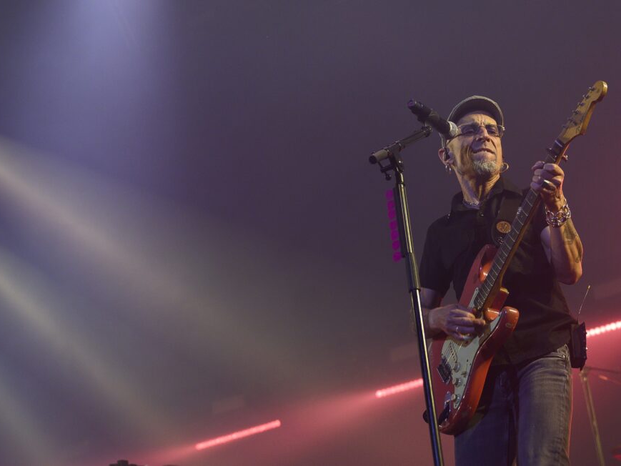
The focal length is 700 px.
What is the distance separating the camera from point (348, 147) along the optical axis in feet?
21.1

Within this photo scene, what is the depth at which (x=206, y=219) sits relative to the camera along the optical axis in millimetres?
7406

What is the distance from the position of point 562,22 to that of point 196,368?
7.10m

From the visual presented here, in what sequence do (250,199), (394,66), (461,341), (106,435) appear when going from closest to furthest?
1. (461,341)
2. (394,66)
3. (250,199)
4. (106,435)

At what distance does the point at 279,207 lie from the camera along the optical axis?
7.32 metres

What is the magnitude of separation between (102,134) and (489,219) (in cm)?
435

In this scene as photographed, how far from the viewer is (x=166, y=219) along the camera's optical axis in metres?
7.35

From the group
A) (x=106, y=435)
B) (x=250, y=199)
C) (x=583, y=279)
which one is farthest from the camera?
(x=106, y=435)

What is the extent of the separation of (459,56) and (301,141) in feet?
5.27

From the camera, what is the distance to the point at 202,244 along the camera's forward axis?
7785 mm

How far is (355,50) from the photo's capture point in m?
5.38

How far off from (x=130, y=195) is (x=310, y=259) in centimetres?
231

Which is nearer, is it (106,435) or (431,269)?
(431,269)

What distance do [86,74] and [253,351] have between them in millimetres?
5293

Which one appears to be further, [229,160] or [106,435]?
[106,435]

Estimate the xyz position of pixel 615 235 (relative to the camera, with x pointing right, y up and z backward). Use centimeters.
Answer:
(352, -3, -810)

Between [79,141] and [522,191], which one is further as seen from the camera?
[79,141]

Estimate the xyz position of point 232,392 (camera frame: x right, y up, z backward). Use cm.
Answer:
(-120, -245, -1078)

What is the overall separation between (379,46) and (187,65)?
4.88 ft

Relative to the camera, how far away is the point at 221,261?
320 inches

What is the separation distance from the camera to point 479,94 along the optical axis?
5.97 meters

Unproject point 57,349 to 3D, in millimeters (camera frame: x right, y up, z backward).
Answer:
(-3437, -1587, -9496)

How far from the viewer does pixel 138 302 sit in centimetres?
884
